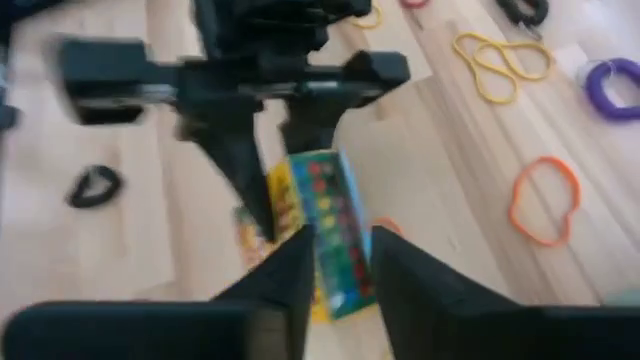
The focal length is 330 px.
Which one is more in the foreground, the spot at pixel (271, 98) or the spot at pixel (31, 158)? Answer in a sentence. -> It looks like the spot at pixel (271, 98) is nearer.
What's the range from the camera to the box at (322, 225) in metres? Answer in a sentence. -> That's 0.137m.
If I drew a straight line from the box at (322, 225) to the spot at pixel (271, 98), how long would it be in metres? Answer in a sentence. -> My estimate is 0.084m.
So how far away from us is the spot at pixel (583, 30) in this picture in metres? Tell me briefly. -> Around 0.277m.
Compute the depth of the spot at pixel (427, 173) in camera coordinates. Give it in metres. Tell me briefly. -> 0.264m or so.
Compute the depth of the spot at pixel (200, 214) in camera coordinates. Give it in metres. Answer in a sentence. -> I'd estimate 0.293m.
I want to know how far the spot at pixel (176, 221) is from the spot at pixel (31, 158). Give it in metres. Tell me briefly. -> Around 0.210m.
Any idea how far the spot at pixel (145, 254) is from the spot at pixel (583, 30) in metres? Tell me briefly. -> Best guess: 0.433m.
